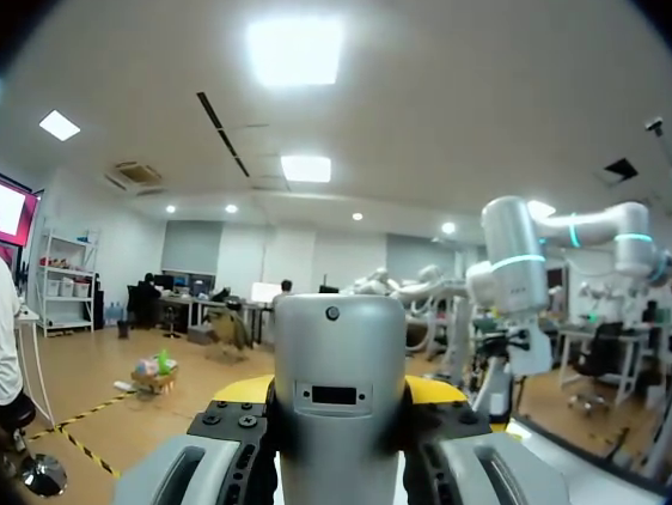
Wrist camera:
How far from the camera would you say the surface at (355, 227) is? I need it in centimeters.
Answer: 496.1 cm
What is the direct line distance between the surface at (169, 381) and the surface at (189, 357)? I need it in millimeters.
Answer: 1234 mm
